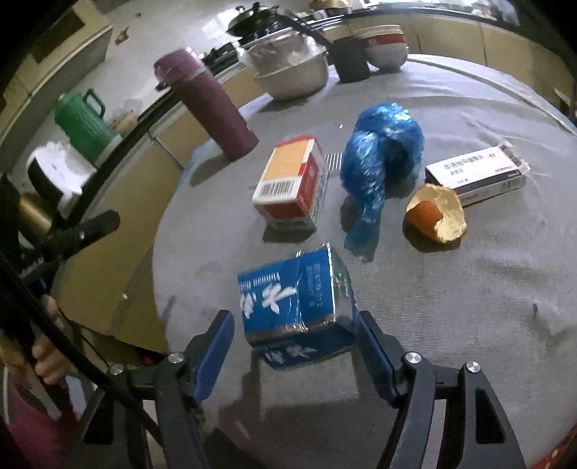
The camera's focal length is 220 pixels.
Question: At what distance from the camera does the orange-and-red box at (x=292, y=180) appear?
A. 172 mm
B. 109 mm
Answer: A.

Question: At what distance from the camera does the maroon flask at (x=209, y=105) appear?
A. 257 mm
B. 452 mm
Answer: A.

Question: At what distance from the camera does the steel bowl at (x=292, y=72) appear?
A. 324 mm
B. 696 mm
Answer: A.

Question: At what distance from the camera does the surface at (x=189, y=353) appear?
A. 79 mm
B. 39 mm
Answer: A.

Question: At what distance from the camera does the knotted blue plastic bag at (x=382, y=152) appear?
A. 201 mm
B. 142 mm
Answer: B.

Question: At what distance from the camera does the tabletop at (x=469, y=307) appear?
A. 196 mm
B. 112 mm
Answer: B.

